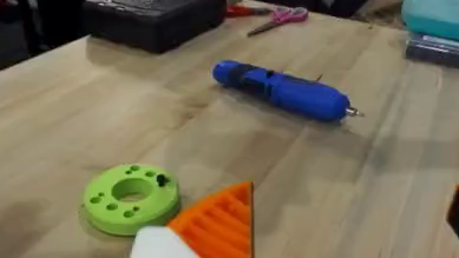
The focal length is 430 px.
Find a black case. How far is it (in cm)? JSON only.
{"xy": [151, 18], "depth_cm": 69.6}
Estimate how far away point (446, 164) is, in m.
0.510
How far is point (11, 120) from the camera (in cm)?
53.3
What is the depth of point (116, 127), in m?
0.534
